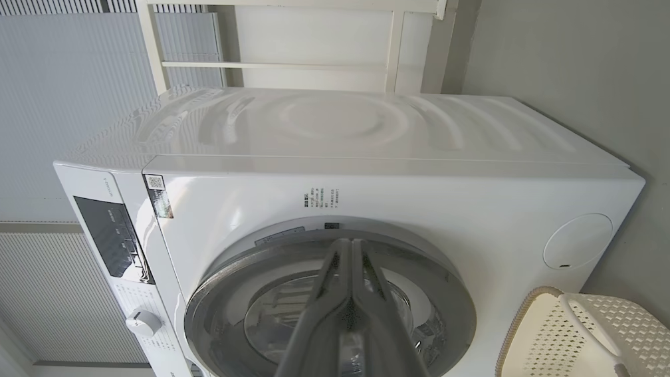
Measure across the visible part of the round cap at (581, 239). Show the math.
Actual size ≈ 10.2 cm
Edge pixels: (544, 260), (611, 223)
Size in pixels = √((611 − 544)² + (260 − 223)²) = 77 px
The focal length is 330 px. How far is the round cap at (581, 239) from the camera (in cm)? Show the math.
Depth = focal length × actual size / size in pixels = 330 × 10.2 / 77 = 43.7 cm
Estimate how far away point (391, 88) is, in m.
1.070
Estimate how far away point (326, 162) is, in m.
0.421
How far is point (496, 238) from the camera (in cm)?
45.1
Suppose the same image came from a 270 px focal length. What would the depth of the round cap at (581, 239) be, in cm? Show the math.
Depth = focal length × actual size / size in pixels = 270 × 10.2 / 77 = 35.8 cm
